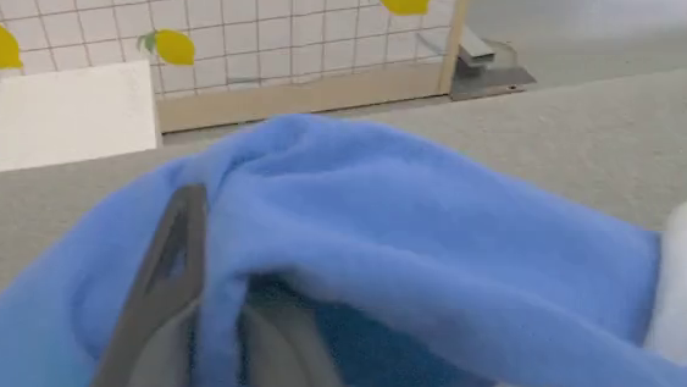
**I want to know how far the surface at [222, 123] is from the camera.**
Looks like 894 mm.

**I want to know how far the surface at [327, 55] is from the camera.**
Looks like 895 mm.

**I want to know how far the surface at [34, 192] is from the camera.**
Looks like 321 mm.

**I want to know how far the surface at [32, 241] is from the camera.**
Looks like 290 mm.

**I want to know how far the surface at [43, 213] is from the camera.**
Looks like 306 mm.

